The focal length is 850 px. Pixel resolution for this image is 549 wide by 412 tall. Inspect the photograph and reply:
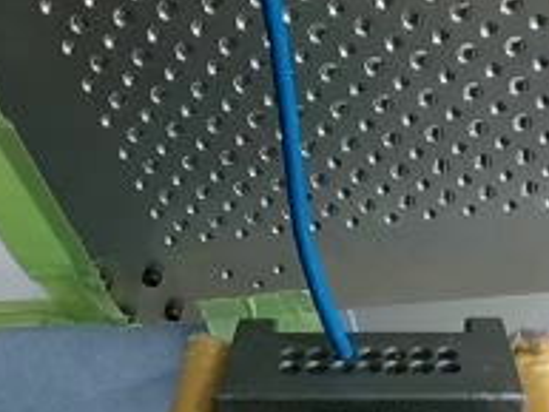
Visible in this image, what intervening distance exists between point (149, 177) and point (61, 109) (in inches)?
2.05

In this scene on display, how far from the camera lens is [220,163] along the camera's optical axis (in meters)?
0.421

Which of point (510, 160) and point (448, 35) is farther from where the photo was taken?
point (510, 160)

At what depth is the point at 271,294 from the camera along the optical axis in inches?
19.00

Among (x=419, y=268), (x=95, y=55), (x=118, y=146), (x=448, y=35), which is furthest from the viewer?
(x=419, y=268)

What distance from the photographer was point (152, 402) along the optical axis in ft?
1.903

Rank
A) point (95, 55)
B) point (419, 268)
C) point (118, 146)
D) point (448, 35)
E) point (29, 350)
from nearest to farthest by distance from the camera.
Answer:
point (448, 35), point (95, 55), point (118, 146), point (419, 268), point (29, 350)

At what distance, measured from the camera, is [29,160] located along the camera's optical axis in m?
0.438

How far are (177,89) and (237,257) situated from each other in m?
0.110

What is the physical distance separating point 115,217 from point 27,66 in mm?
94

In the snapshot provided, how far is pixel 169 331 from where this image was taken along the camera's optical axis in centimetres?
54.1

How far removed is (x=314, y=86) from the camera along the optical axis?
1.254 feet

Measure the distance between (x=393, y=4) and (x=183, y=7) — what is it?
0.087 metres

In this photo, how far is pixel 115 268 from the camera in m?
0.485

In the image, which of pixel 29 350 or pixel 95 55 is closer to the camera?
pixel 95 55

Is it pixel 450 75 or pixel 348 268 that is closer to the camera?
pixel 450 75

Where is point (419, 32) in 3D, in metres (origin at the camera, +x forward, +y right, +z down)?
(0.356, 0.060, -0.072)

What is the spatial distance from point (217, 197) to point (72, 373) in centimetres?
20.7

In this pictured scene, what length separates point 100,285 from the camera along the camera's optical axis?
0.494m

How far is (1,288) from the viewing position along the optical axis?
20.45 inches

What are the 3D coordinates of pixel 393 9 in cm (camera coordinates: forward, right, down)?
(35.0, 4.9, -8.0)

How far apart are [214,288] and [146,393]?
0.130 m

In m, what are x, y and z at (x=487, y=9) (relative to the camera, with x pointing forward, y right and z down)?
(0.343, 0.086, -0.079)
